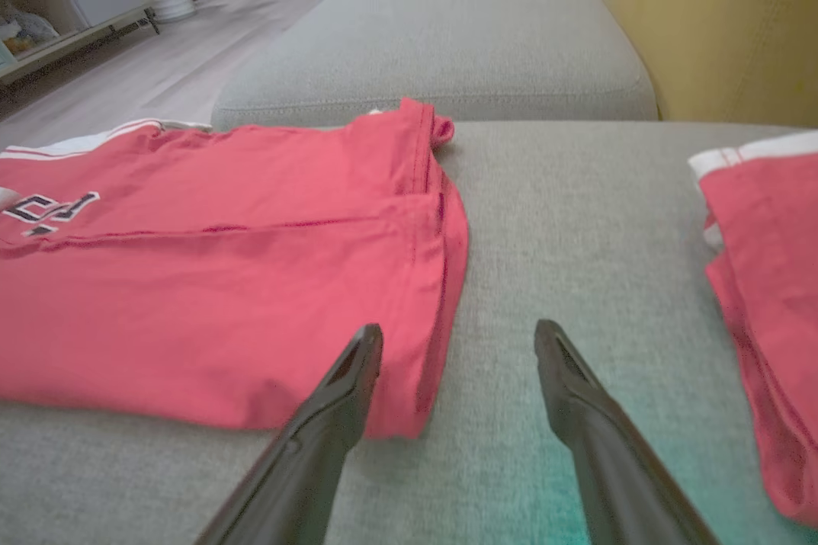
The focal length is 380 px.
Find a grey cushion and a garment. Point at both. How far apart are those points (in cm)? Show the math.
Grey cushion: at (504, 59), depth ≈ 40.5 cm
Garment: at (186, 267), depth ≈ 16.5 cm
Offset across the image ≈ 30.6 cm
Depth offset = 40.5 − 16.5 = 24.0 cm
Straight-line distance = √(offset across the image² + depth offset²) = √(30.6² + 24.0²) = 38.9 cm
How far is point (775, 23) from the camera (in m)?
0.293
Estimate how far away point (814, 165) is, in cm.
12.7
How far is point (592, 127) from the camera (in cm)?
25.4
